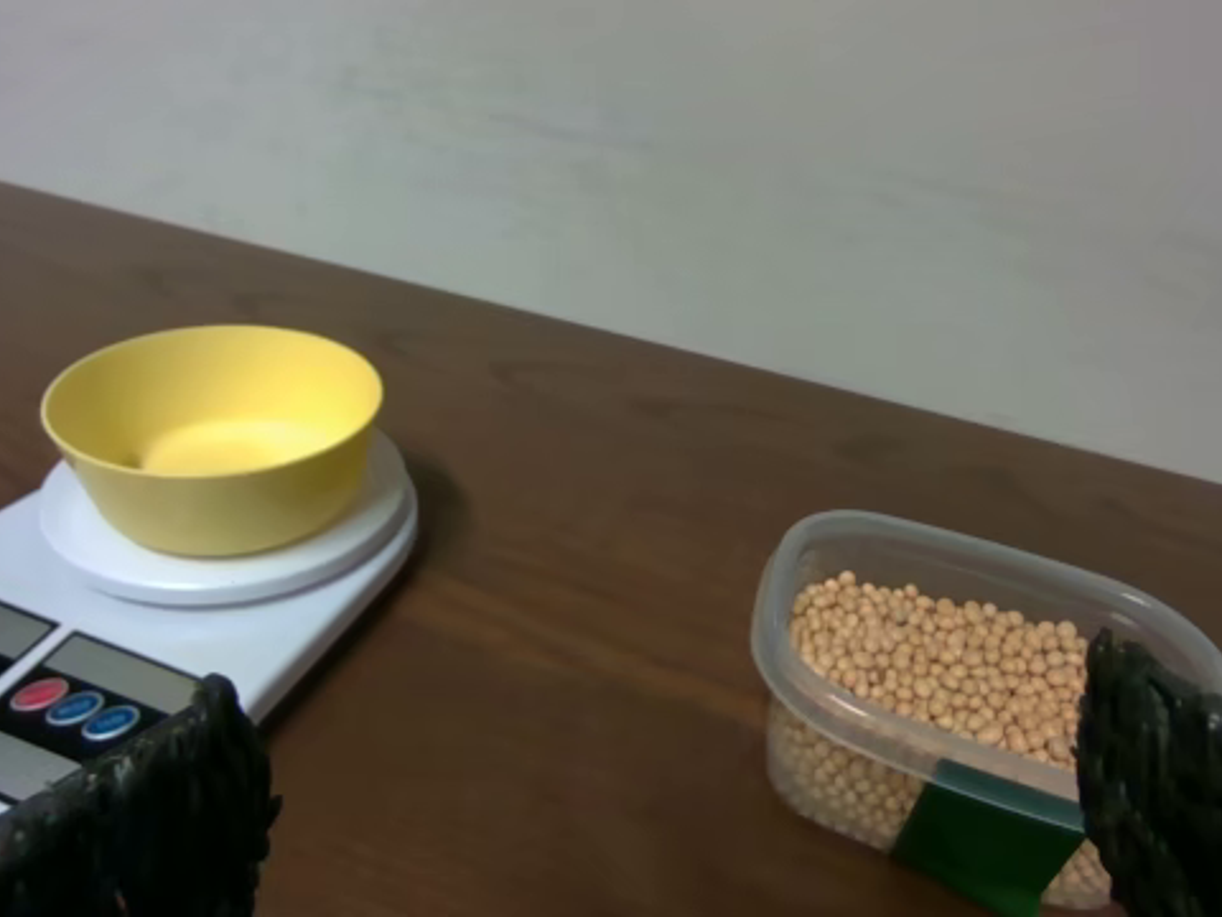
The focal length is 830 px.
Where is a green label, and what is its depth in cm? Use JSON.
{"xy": [989, 831], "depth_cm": 23.7}
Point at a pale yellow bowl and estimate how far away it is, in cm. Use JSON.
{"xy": [207, 421], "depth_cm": 36.2}
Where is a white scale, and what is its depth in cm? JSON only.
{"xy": [31, 640], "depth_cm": 28.2}
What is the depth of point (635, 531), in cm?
42.6
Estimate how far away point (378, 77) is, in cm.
60.7
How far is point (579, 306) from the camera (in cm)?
64.7
